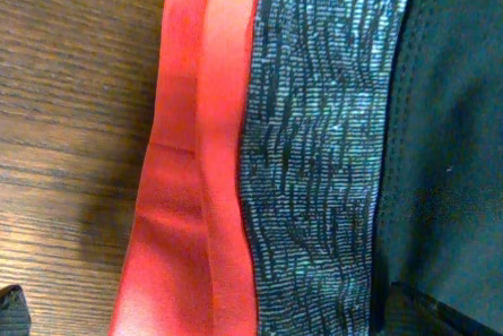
1. how much sideways and how much vertical for the gripper to target the dark fabric seen at (329, 13)
Tell me briefly.
3.6 cm to the right and 6.7 cm up should do it.
2. Along the approach direction, how far is the dark fabric seen at (329, 13) past the fingertips? Tell me briefly.
The dark fabric seen at (329, 13): 4.8 cm.
